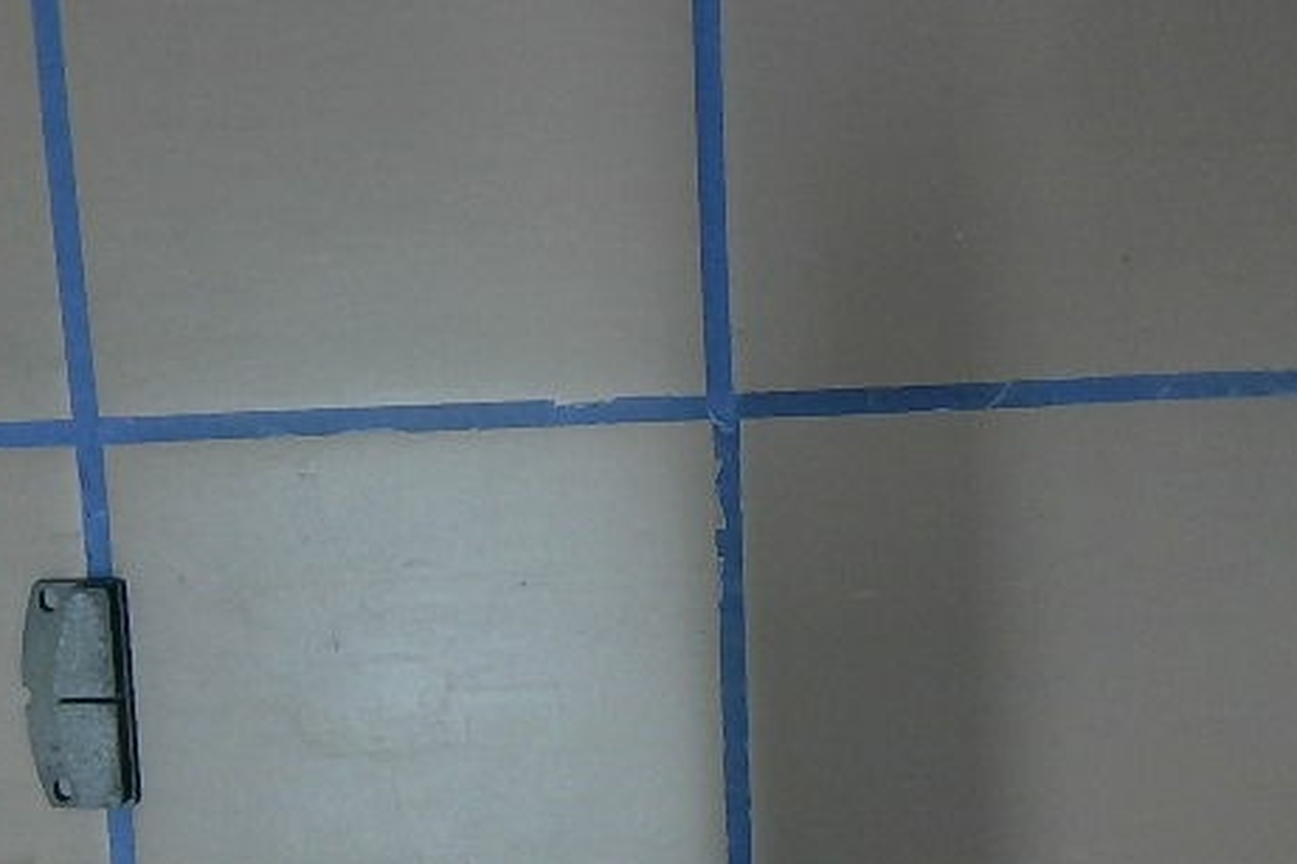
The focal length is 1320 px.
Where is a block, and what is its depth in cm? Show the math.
Position in the image: (85, 688)
Edge pixels: (69, 577), (87, 810)
Size in pixels = sqrt((87 - 69)^2 + (810 - 577)^2) = 234 px
Physical size ≈ 9.2 cm
Distance = focal length * physical size / size in pixels = 1320 * 9.2 / 234 = 51.9 cm
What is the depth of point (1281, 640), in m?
0.51
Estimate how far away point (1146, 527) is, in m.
0.50
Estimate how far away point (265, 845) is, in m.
0.52
